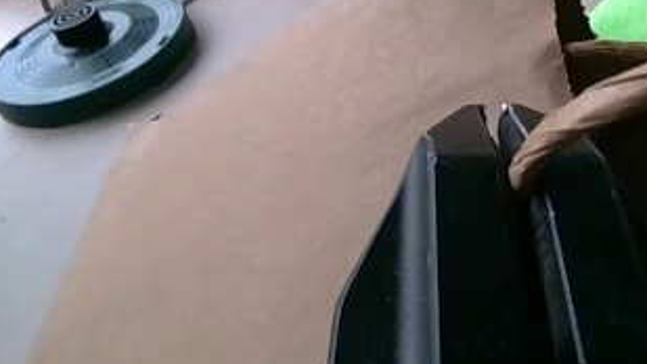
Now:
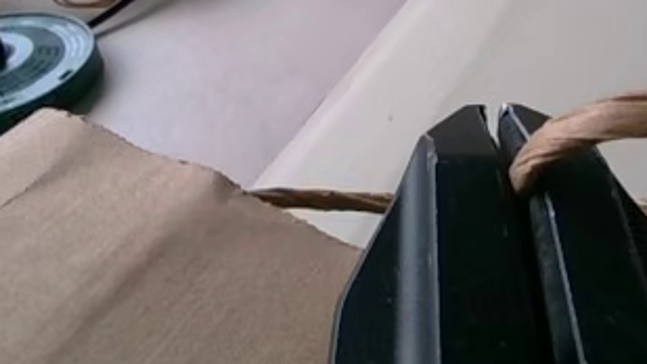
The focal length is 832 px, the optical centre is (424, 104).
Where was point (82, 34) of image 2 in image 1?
[171, 3]
